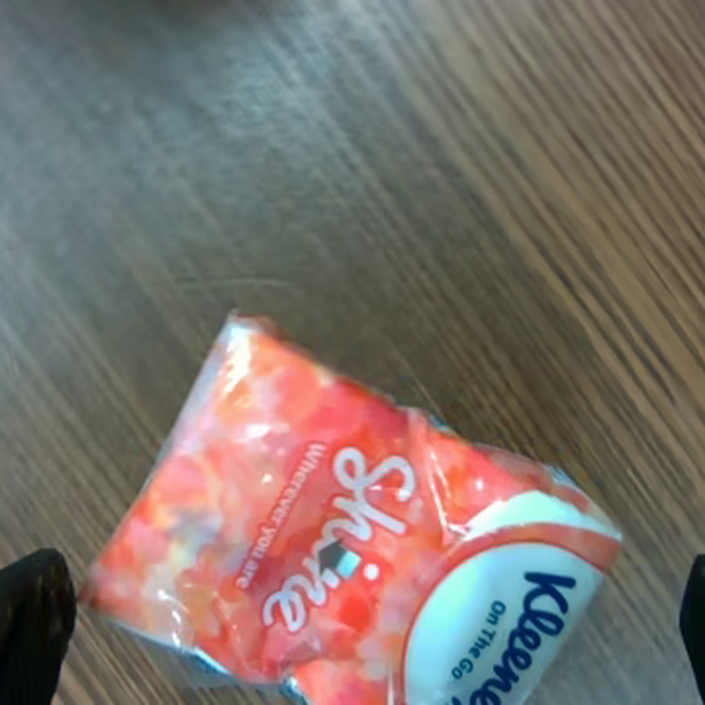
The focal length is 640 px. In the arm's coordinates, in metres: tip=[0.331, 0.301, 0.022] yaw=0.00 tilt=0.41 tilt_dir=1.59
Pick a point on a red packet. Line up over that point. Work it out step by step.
Red packet: at (365, 559)
Where the gripper would land: (376, 584)
Offset right in the image ≈ -0.001 m
Offset up in the image ≈ 0.005 m
Image right, in the arm's axes = (cos(yaw), sin(yaw)) = (cos(0.00), sin(0.00)) = (1.000, 0.000)
Image up, in the arm's axes = (-sin(yaw), cos(yaw)) = (0.000, 1.000)
Move = offset right × image right + offset up × image up = -0.001 × (1.000, 0.000) + 0.005 × (0.000, 1.000) = (-0.001, 0.005) m
Goal = tip + move = (0.331, 0.301) + (-0.001, 0.005) = (0.330, 0.306) m
Length of the move = √((-0.001)² + 0.005²) = 0.005 m
Lined up already (within 0.02 m)? 0.005 < 0.02, so yes
